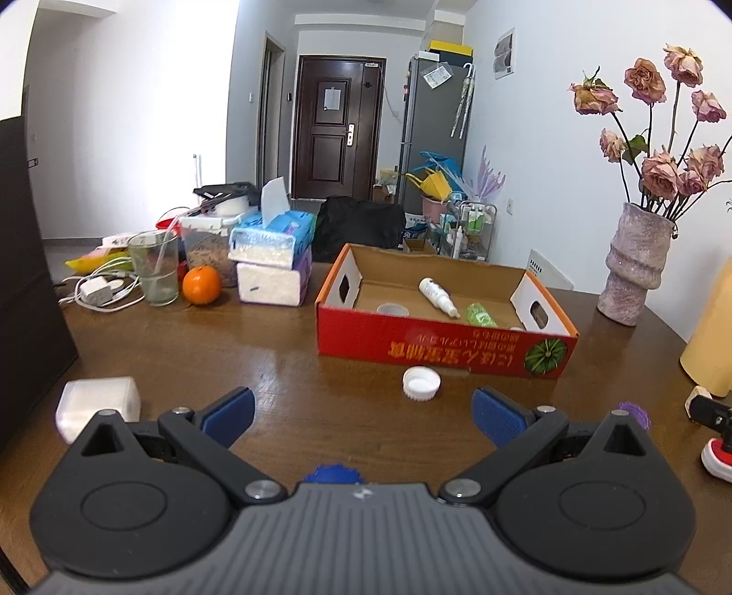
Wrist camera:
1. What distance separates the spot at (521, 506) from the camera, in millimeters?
roughly 51 mm
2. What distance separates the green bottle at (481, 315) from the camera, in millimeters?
roughly 480 mm
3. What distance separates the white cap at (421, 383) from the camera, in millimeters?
roughly 363 mm
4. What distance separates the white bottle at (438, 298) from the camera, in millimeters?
roughly 535 mm
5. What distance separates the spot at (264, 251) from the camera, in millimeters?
roughly 471 mm
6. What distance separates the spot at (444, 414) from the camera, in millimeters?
roughly 341 mm
